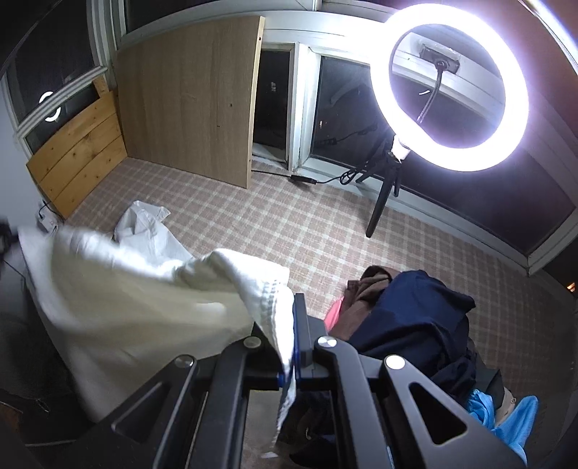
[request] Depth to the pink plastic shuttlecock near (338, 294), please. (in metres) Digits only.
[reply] Can't see any pink plastic shuttlecock.
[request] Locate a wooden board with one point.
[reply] (188, 101)
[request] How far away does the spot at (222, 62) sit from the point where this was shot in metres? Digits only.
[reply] 0.341
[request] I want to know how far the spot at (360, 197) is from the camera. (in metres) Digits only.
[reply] 0.529
